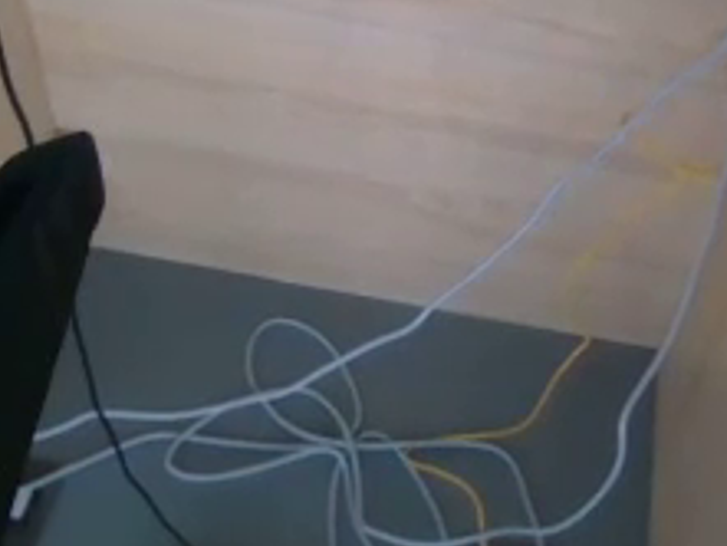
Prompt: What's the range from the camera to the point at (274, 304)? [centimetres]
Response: Depth: 130.3 cm.

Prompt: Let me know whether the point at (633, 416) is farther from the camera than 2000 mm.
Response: No.

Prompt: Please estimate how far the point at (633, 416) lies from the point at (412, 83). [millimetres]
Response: It comes to 466 mm.

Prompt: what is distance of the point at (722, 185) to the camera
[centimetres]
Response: 105.7 cm.

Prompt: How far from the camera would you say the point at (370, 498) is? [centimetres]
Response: Looks like 117.6 cm.

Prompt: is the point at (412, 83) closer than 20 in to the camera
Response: No.

